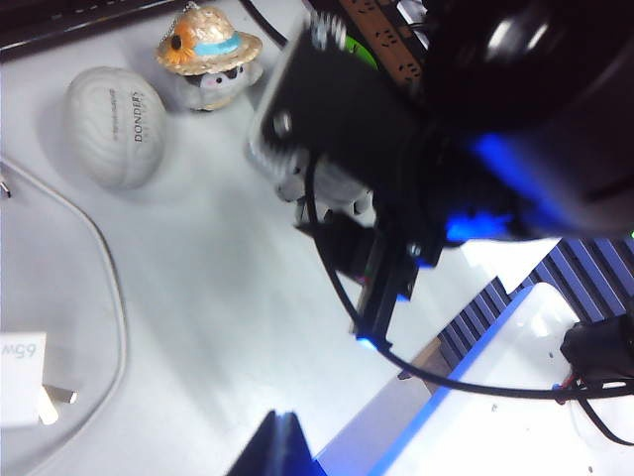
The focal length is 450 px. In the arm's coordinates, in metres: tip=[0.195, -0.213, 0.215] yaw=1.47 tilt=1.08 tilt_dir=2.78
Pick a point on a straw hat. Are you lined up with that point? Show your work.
Straw hat: at (210, 55)
Going straight down, the gripper lands at: (144, 462)
Gap right in the image ~ -0.019 m (as if seen from straight overhead; perspective puts the point's pixel right of the landing spot)
Gap up in the image ~ 0.245 m
Image right, in the arm's axes = (cos(yaw), sin(yaw)) = (cos(1.47), sin(1.47)) = (0.101, 0.995)
Image up, in the arm's axes = (-sin(yaw), cos(yaw)) = (-0.995, 0.101)
Move = gap right * image right + gap up * image up = -0.019 * (0.101, 0.995) + 0.245 * (-0.995, 0.101) = (-0.246, 0.006) m
Goal = tip + move = (0.195, -0.213) + (-0.246, 0.006) = (-0.051, -0.207) m
Distance to move = sqrt((-0.246)**2 + 0.006**2) = 0.246 m
Lined up (within 0.02 m)? 0.246 >= 0.02, so no
